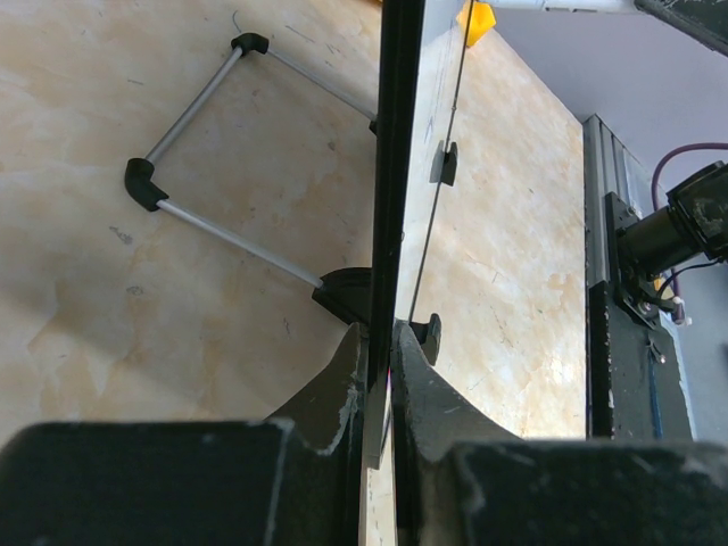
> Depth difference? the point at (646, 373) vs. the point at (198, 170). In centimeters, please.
About 18.4 cm
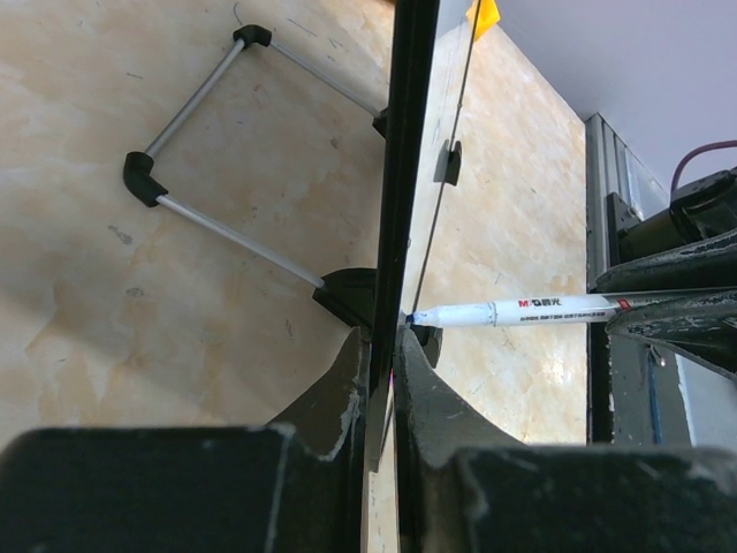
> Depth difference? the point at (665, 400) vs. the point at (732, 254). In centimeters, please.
About 27.5 cm
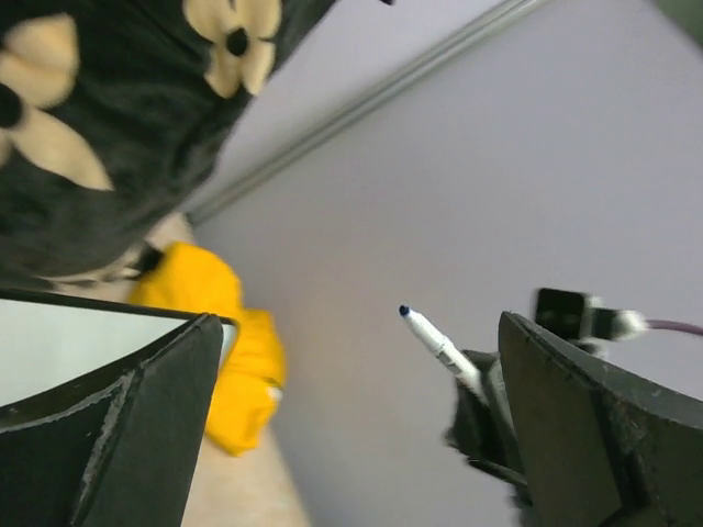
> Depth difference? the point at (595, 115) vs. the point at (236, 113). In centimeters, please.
About 38.0 cm
